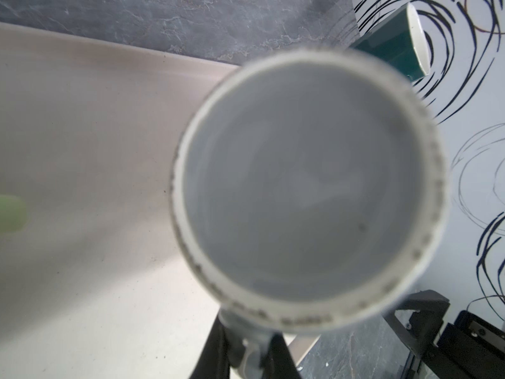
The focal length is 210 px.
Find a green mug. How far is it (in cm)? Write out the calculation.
Position in the image: (394, 41)
Edge pixels: (379, 22), (420, 78)
Apparent span = sqrt((420 - 379)^2 + (78 - 22)^2) = 69 px
Physical span: about 8.3 cm
Distance from the camera = focal length * physical span / apparent span = 210 * 8.3 / 69 = 25.3 cm
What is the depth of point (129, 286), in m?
0.135
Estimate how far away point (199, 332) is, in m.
0.159
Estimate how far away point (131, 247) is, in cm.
13.8
